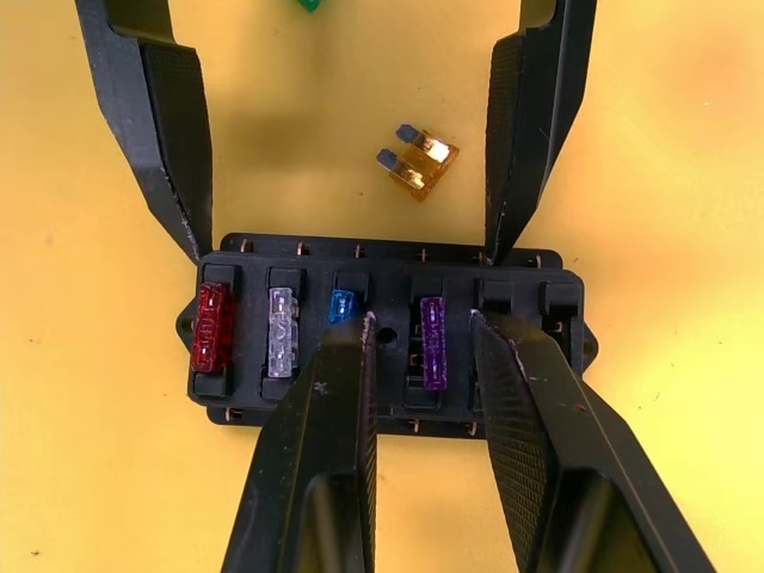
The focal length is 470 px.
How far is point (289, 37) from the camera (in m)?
0.140
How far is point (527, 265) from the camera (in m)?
0.122
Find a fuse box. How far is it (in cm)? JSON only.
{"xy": [384, 340], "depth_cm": 10.8}
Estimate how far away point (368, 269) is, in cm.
10.9
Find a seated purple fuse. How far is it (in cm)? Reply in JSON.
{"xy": [432, 359], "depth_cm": 9.9}
